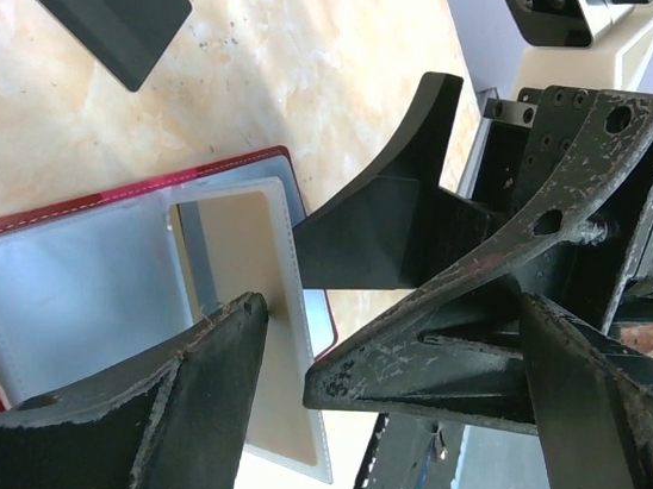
> What's the z-distance of the point at [650, 146] from the camera, in inches? Answer in JSON.
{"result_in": 4.9}
> please estimate depth for the point at [64, 233]
(Unit: inches) Answer in JSON.
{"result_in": 6.1}
> Looking at this photo, what's the depth of the point at [157, 37], in inches? Answer in JSON.
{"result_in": 7.8}
